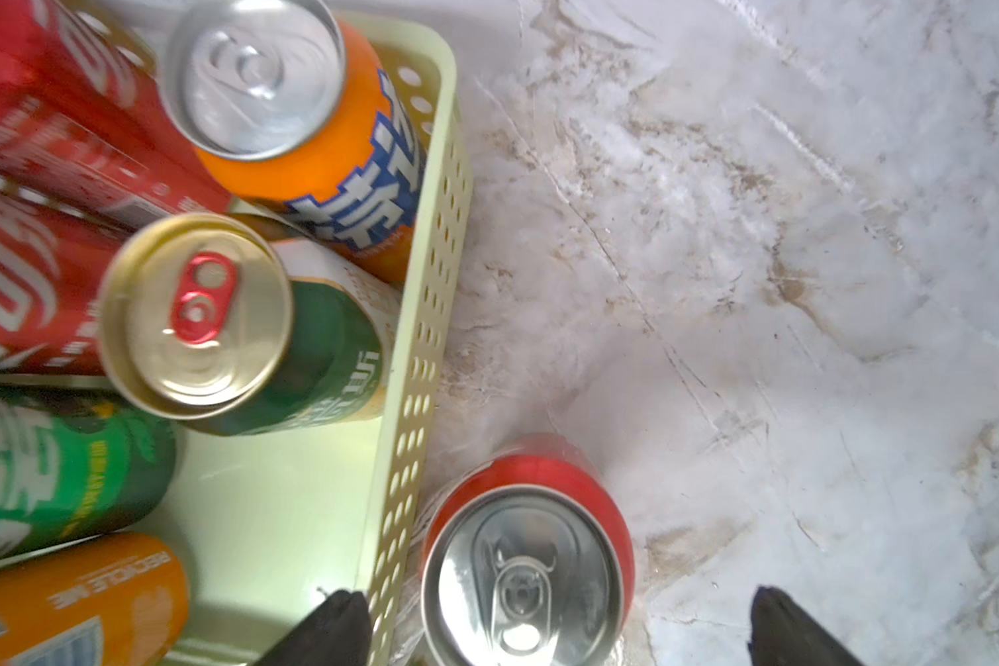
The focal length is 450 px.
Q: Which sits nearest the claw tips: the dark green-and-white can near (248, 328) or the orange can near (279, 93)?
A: dark green-and-white can
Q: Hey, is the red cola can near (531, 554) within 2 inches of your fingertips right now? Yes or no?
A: yes
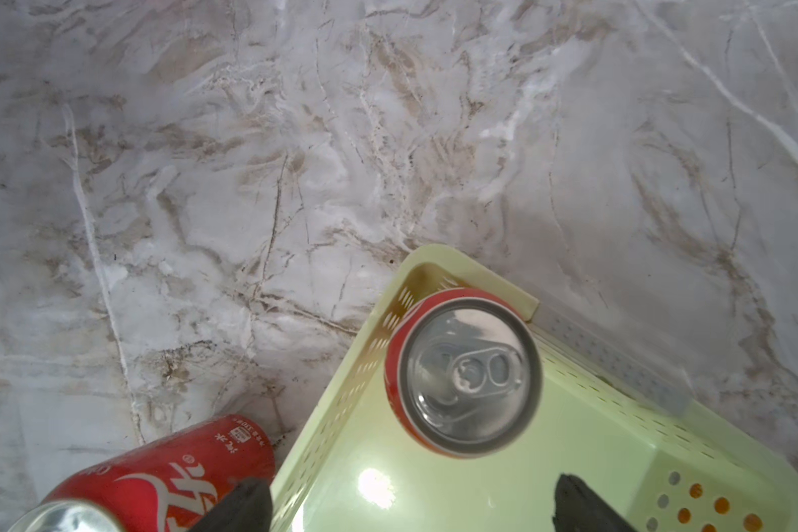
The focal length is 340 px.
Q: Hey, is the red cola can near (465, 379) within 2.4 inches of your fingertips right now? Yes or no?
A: yes
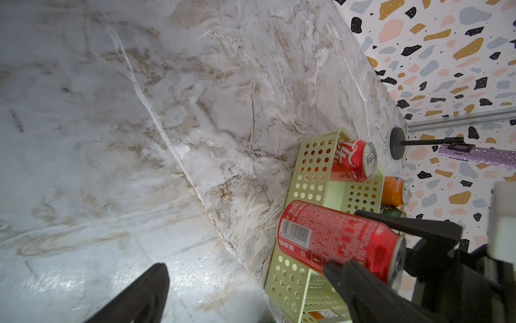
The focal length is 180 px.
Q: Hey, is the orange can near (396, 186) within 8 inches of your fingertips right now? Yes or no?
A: no
